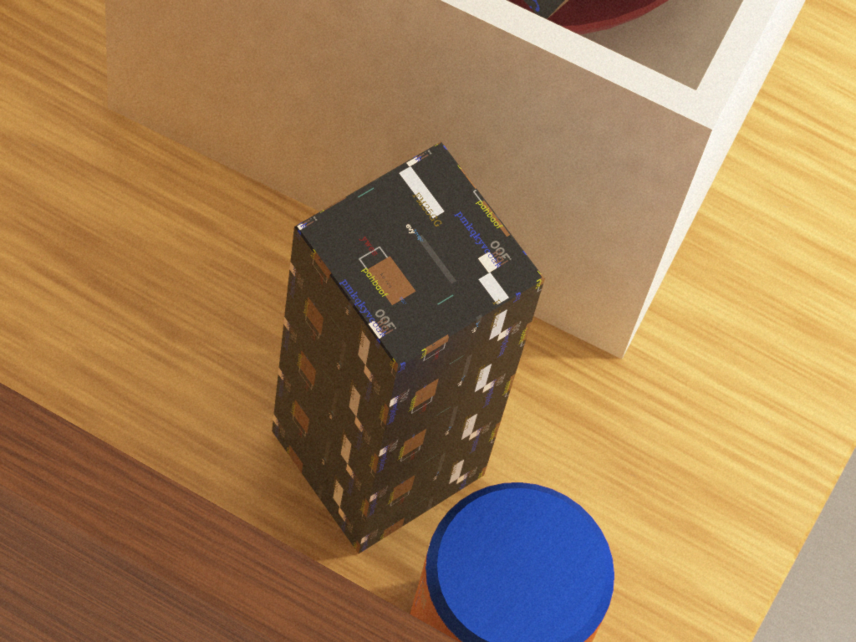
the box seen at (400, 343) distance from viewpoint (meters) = 1.02
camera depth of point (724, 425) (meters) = 1.24
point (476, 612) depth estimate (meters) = 1.08
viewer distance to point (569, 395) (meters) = 1.24
